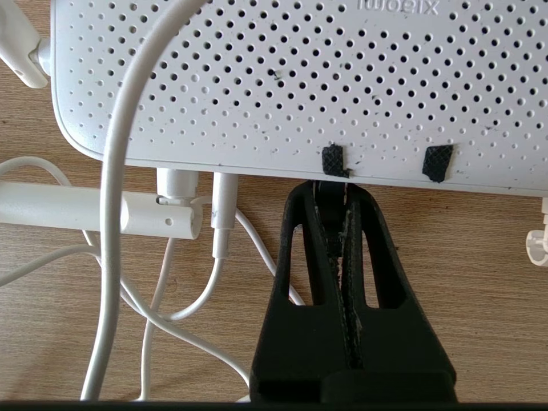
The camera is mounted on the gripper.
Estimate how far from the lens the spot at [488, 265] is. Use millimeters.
approx. 142 millimeters
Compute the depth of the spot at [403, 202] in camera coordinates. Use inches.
approx. 5.6 inches
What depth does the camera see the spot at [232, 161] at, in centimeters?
approx. 11.2 centimeters
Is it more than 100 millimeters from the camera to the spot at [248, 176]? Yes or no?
yes
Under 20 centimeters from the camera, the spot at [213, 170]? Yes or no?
yes
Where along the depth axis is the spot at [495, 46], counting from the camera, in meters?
approx. 0.100 meters
